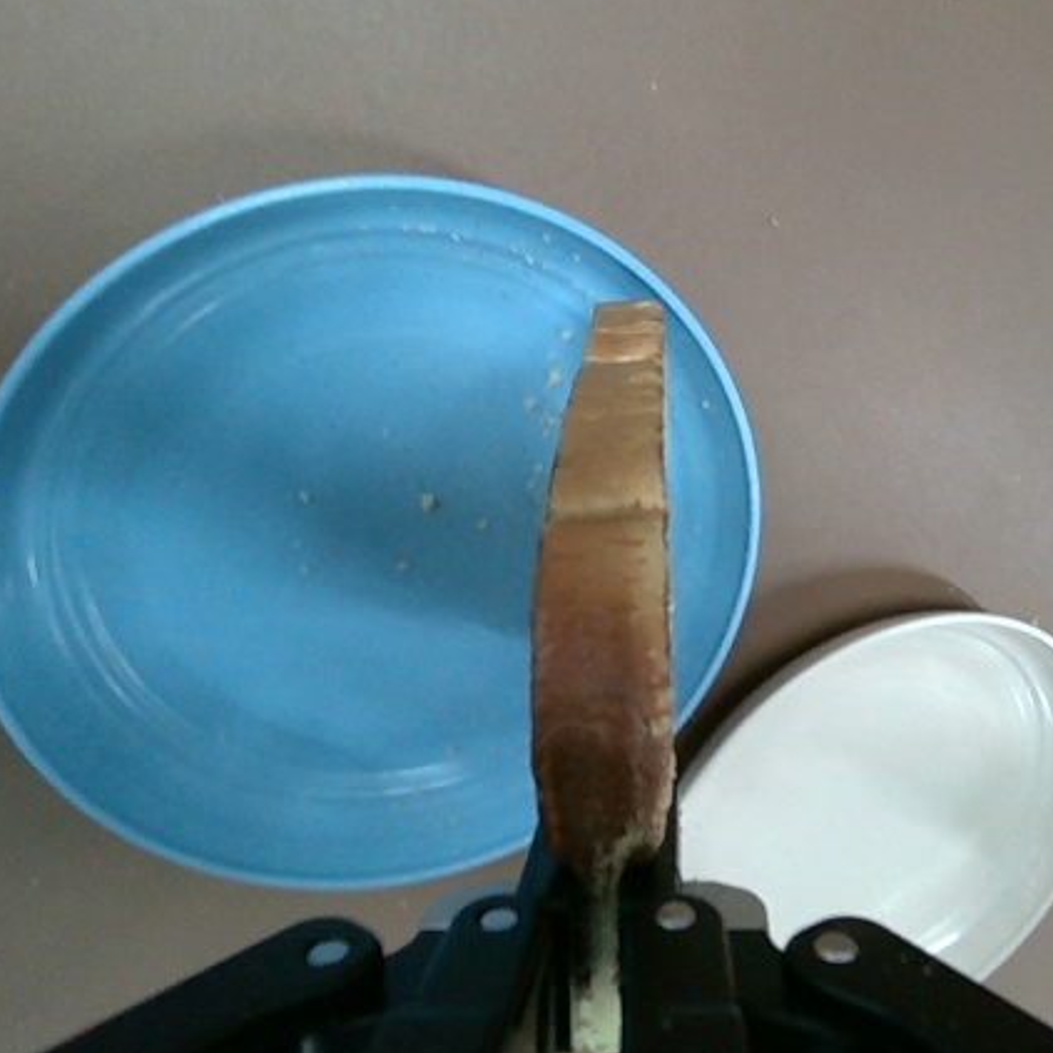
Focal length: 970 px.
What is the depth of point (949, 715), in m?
0.356
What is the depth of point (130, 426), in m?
0.230
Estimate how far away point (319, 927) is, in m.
0.112
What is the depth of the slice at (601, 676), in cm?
11.3
